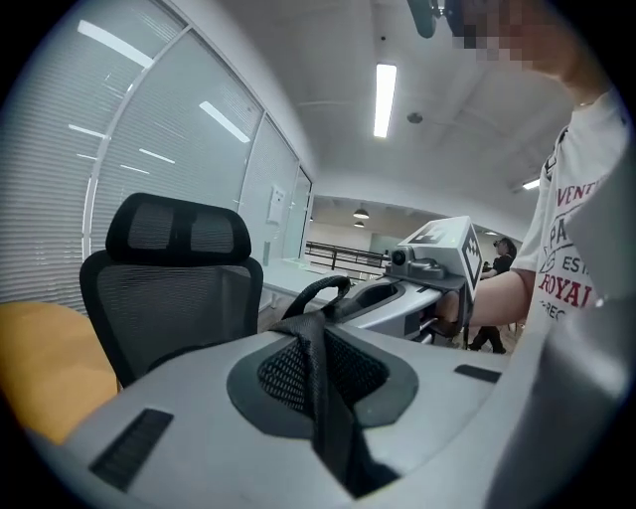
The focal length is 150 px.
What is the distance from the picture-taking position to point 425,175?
8.024 feet

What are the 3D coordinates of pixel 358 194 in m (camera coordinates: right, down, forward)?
(0.793, -1.165, 2.848)

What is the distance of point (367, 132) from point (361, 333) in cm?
327.5

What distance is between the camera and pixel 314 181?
9.527ft

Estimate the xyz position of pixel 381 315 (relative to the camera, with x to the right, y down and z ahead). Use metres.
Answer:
(0.048, 0.049, 0.105)

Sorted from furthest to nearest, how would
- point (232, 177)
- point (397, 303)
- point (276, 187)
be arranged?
point (276, 187) → point (232, 177) → point (397, 303)

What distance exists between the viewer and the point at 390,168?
2612mm

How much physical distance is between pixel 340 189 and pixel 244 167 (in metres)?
2.14

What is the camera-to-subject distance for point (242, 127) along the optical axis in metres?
0.98

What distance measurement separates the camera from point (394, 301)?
118 mm

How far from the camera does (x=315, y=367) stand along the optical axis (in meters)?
0.08

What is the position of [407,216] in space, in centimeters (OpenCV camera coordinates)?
(236.3, -95.6, 357.7)

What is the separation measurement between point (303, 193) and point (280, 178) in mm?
951

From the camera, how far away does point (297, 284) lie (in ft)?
3.46

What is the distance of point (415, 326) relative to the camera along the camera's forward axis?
0.344 ft

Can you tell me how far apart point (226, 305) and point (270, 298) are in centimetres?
169.3

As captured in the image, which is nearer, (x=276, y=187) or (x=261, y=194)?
(x=261, y=194)

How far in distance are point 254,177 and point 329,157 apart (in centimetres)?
219.4

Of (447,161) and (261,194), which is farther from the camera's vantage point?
(447,161)

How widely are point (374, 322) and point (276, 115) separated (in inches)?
81.37

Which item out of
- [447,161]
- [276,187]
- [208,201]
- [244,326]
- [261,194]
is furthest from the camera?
[447,161]

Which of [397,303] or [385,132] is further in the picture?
[385,132]

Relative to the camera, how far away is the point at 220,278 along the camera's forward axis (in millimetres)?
407
